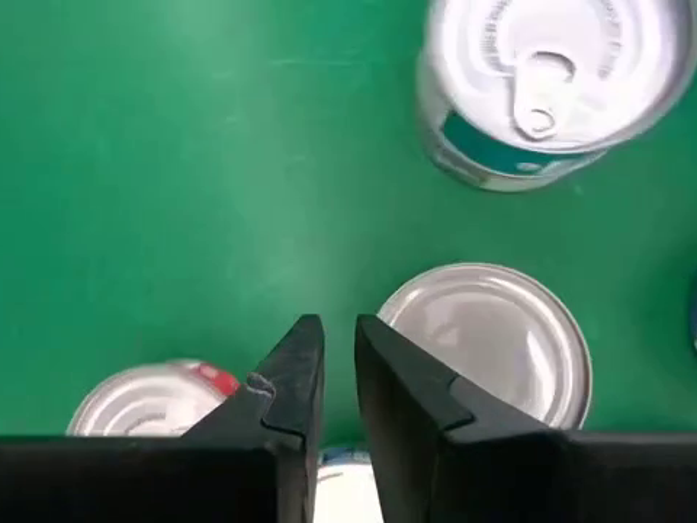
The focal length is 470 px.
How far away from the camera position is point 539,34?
6.54 inches

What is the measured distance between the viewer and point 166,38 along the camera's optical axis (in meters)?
0.24

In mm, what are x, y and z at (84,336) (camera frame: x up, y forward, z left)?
(-39, 231, 136)

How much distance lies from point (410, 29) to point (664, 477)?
23.3 centimetres

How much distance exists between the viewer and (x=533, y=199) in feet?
0.73

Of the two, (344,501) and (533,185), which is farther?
(533,185)

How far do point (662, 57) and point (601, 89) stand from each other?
22 millimetres

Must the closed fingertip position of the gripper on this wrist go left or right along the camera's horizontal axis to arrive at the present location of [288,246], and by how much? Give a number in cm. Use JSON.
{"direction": "left", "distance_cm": 2.9}

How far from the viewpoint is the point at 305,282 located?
227mm

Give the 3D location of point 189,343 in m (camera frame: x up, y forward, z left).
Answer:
(-0.041, 0.229, 0.079)

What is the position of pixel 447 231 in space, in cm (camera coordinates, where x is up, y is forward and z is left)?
(1.4, 22.5, -4.5)

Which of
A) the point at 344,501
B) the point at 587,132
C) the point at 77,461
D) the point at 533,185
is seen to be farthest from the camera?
the point at 533,185

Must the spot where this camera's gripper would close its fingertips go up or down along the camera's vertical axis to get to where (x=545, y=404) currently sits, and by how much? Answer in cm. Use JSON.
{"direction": "down", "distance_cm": 4.5}

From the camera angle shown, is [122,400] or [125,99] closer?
[122,400]

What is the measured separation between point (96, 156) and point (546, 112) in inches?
8.32

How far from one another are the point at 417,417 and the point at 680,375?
20.1 centimetres

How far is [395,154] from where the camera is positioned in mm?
229

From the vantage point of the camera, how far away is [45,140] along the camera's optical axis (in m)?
0.24

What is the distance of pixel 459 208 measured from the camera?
226 mm

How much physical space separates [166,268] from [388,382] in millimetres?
182

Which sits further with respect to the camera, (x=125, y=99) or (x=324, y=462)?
(x=125, y=99)

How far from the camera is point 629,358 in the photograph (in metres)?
0.22

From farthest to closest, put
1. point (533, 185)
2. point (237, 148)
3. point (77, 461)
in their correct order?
point (237, 148), point (533, 185), point (77, 461)

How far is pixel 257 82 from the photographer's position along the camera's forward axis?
0.770 feet

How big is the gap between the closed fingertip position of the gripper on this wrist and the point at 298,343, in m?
0.03

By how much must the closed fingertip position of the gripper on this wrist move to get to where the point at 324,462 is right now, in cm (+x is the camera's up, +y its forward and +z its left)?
(-6.6, 8.7, 1.0)
